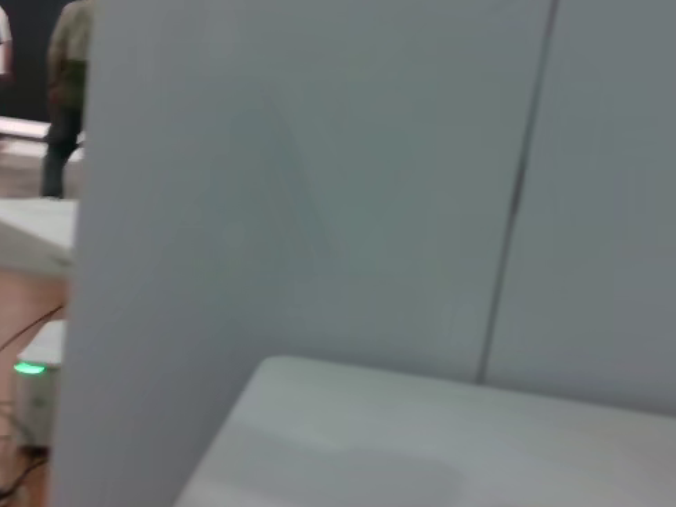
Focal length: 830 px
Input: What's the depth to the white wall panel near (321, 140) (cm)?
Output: Approximately 73.0cm
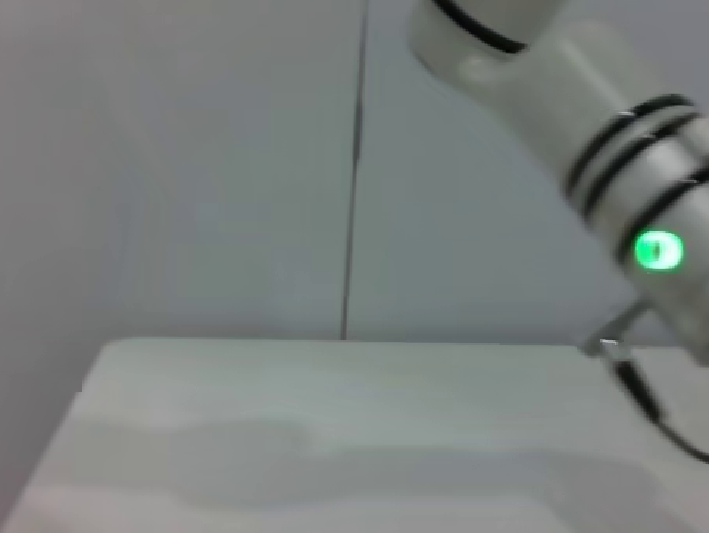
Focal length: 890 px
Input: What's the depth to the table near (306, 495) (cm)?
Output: Approximately 50.4cm
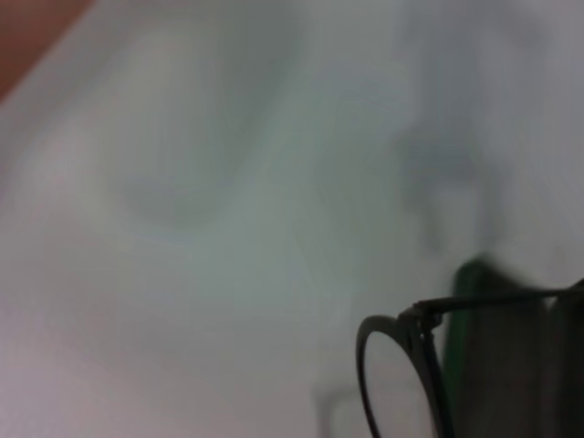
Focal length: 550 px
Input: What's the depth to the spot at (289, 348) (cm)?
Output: Approximately 28.8cm
